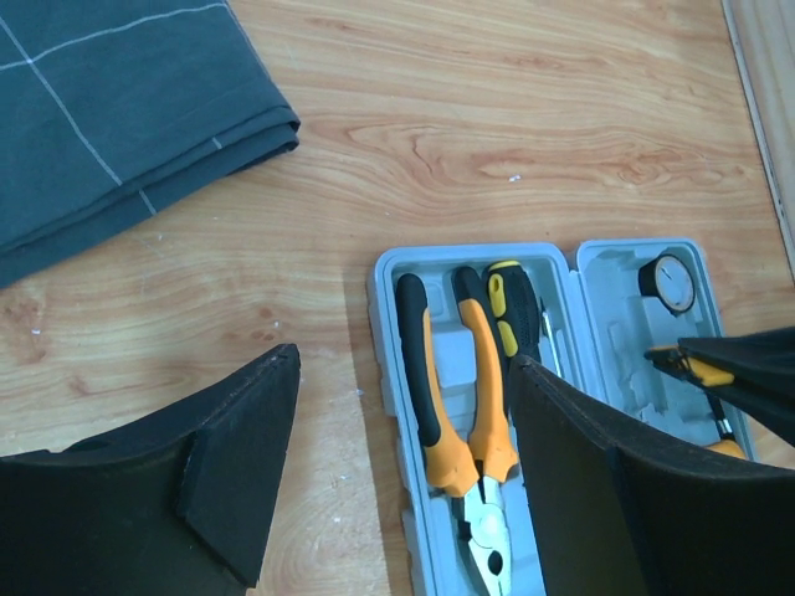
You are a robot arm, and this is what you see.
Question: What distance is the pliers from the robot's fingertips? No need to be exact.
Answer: around 4 inches

